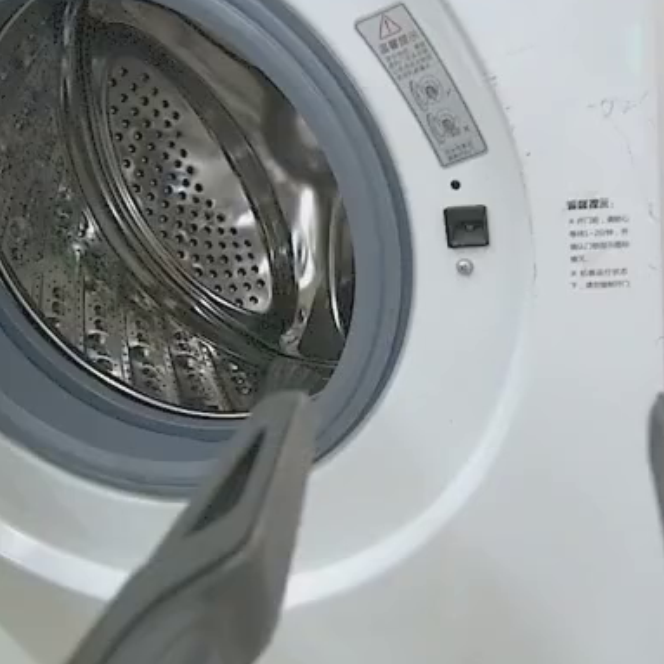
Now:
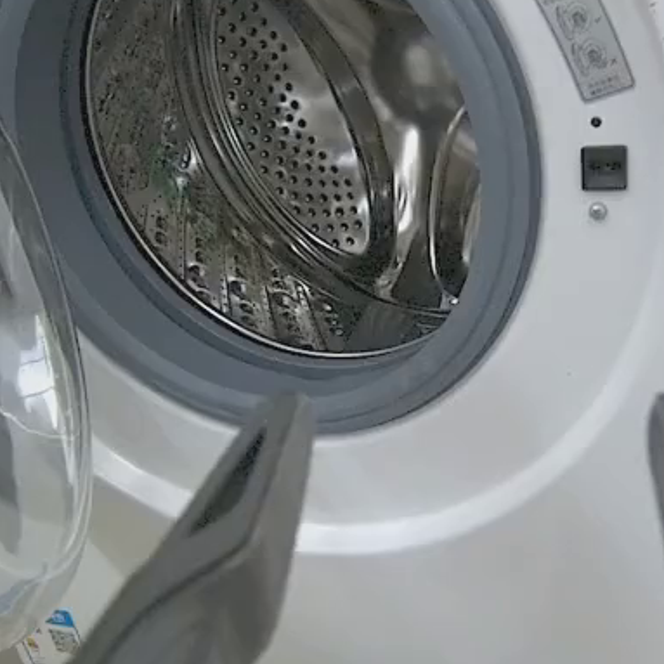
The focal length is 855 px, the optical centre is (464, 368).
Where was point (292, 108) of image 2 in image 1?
[187, 173]
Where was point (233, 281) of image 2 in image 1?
[135, 347]
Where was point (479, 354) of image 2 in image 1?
[366, 407]
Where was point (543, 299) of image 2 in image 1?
[421, 351]
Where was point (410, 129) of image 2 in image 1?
[304, 189]
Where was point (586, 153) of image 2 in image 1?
[449, 213]
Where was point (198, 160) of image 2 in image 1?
[95, 228]
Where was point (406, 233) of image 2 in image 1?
[309, 288]
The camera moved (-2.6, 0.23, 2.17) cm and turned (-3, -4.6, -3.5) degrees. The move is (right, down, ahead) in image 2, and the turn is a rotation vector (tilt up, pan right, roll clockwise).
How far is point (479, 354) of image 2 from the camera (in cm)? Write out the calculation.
In image 1: (366, 407)
Lens distortion: small
Corrected for the turn = (366, 407) rotated by (3, 4.6, 3.5) degrees = (434, 358)
Disparity in x = 434 − 479 = -45 px
Pixels from centre = 434 − 464 = -30 px
Depth = (focal length × move right − pixels from centre × move ahead) / disparity = (855 × (-2.6) − (-30) × 2.17) / (-45) = (-2223 − (-65.1)) / (-45) = -2157.9 / (-45) = 48.0 cm
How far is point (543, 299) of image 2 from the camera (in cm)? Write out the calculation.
In image 1: (421, 351)
Lens distortion: small
Corrected for the turn = (421, 351) rotated by (3, 4.6, 3.5) degrees = (492, 306)
Disparity in x = 492 − 543 = -51 px
Pixels from centre = 492 − 464 = 28 px
Depth = (focal length × move right − pixels from centre × move ahead) / disparity = (855 × (-2.6) − 28 × 2.17) / (-51) = (-2223 − 60.76) / (-51) = -2283.76 / (-51) = 44.8 cm
